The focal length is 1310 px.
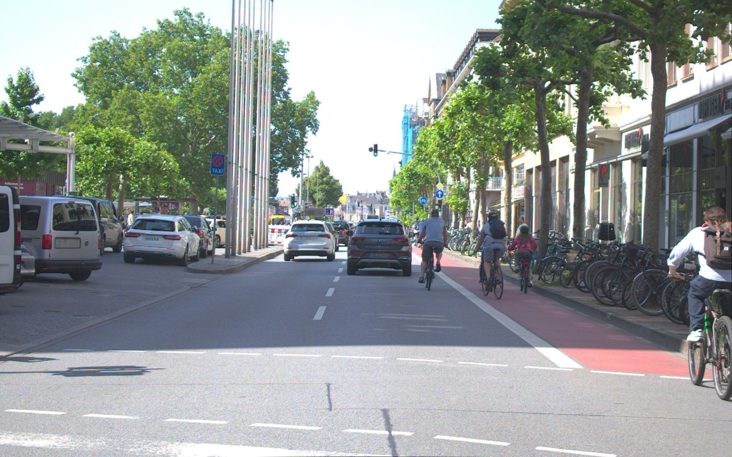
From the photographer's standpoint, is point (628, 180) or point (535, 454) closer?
point (535, 454)

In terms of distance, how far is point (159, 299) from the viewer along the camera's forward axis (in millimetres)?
24352

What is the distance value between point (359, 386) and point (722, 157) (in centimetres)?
3184

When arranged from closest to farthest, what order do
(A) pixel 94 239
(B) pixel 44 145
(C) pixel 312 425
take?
(C) pixel 312 425 → (A) pixel 94 239 → (B) pixel 44 145

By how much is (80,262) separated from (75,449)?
63.4ft

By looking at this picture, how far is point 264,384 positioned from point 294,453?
3.75 meters

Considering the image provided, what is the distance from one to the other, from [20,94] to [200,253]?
18.6 meters

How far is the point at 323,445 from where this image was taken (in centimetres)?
869

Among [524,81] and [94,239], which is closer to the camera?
[94,239]

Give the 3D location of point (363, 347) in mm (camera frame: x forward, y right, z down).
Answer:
(15474, -5, 1457)

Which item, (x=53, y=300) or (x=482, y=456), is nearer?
(x=482, y=456)

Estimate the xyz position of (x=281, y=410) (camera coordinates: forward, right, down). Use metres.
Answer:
(10.29, -0.65, 1.46)

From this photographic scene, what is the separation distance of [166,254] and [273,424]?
29.1 meters

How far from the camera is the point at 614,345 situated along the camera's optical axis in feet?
54.9

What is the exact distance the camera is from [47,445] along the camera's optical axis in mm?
8648

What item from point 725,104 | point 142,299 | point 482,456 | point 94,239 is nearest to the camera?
point 482,456

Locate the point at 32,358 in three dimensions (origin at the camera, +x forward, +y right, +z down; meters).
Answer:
(14.55, -3.68, 1.49)

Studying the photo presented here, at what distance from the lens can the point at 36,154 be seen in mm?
53716

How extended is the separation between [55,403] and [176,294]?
48.7 ft

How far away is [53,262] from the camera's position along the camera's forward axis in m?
27.1

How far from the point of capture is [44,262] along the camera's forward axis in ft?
80.7

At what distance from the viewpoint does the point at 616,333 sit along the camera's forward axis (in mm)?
18725

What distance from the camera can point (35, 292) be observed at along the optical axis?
24.3 m
